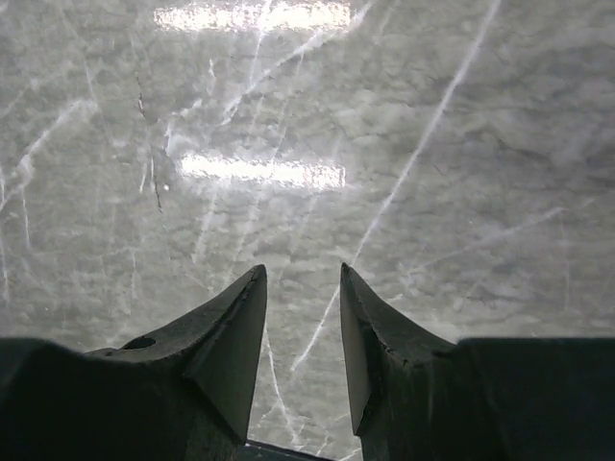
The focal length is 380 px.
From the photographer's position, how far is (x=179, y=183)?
26.1 centimetres

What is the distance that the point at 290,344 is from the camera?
0.979 ft

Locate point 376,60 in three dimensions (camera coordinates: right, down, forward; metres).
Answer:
(0.032, -0.088, 0.198)

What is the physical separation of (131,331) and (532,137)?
0.347m

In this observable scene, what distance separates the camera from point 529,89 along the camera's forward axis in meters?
0.186

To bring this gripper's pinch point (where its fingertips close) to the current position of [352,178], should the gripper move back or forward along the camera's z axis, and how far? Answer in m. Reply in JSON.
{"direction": "forward", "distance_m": 0.079}

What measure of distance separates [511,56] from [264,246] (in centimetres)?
18.3

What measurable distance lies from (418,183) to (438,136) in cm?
2.9

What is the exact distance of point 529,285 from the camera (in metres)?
0.229

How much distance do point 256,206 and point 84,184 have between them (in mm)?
139

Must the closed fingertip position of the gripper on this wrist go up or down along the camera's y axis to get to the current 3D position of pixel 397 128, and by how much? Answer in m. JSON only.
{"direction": "up", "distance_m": 0.074}

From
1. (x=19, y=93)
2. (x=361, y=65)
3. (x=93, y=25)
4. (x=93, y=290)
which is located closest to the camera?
(x=361, y=65)

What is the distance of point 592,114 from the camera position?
0.603ft

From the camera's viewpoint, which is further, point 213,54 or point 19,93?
point 19,93

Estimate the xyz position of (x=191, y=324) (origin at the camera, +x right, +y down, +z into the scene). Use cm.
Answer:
(-2.9, 2.2, 8.8)

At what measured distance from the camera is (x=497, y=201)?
8.37 inches

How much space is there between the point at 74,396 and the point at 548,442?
1.75 inches

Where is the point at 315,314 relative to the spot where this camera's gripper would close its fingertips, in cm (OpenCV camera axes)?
(0.6, 4.5, 13.0)

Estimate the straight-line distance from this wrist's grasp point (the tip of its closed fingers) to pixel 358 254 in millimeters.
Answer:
106

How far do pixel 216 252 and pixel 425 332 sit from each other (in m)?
0.217

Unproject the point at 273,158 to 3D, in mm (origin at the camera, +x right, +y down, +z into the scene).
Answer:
(-26, -43, 236)

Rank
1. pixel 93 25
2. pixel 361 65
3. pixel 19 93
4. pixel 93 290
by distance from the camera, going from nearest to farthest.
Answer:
pixel 361 65
pixel 93 25
pixel 19 93
pixel 93 290

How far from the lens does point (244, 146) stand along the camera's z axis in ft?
0.778

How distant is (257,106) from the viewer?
0.736ft

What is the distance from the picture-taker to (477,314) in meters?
0.246

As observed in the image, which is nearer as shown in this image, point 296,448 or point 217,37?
point 217,37

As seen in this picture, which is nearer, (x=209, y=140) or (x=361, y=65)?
(x=361, y=65)
